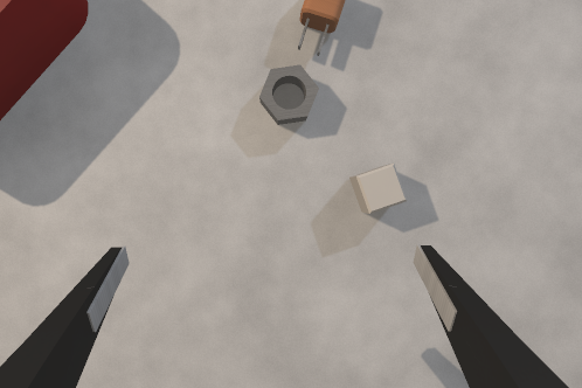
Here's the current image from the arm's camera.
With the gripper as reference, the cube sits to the right.
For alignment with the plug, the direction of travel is right.
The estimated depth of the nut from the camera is 241 mm.
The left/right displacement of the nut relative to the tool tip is 14 mm to the right.
